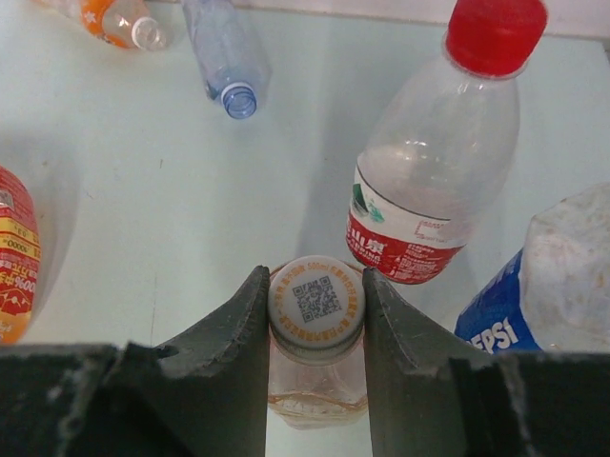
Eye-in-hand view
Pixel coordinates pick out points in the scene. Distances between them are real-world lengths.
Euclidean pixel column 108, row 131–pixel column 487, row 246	36.4 centimetres.
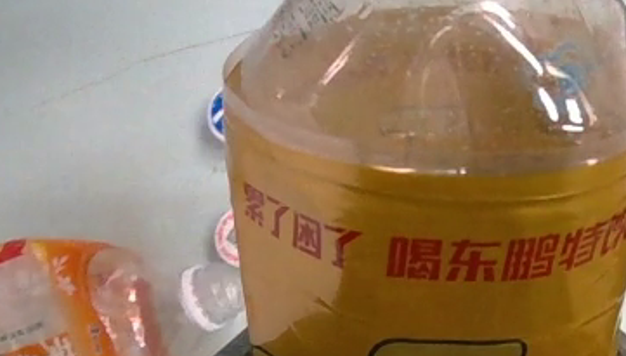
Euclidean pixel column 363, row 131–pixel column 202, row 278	28.4 centimetres.
